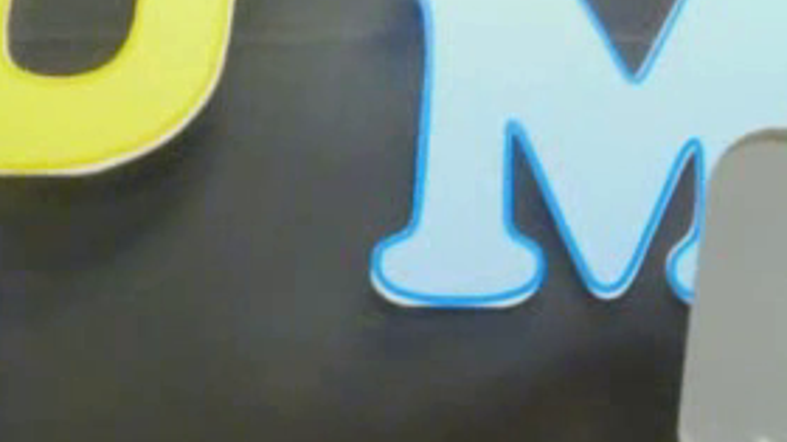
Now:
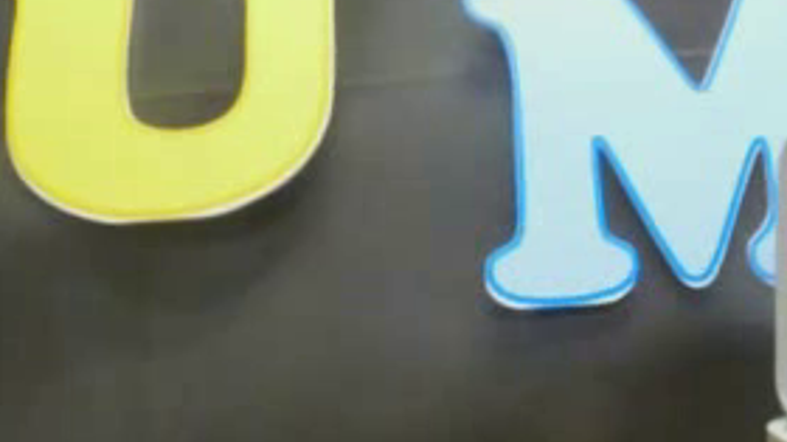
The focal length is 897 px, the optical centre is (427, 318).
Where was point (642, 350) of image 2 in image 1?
[538, 361]
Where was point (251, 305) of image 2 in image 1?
[118, 275]
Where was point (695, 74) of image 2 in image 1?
[630, 62]
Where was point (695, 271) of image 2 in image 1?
[606, 280]
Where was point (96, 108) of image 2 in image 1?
out of view
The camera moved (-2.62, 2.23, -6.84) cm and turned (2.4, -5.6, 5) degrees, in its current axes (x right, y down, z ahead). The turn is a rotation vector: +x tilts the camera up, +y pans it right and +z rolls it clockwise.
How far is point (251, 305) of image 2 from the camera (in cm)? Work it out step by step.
In image 1: (118, 275)
Lens distortion: too large to triangulate
Estimated depth ~ 77.0 cm
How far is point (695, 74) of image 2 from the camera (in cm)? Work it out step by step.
In image 1: (630, 62)
Lens distortion: too large to triangulate
Estimated depth ~ 80.5 cm
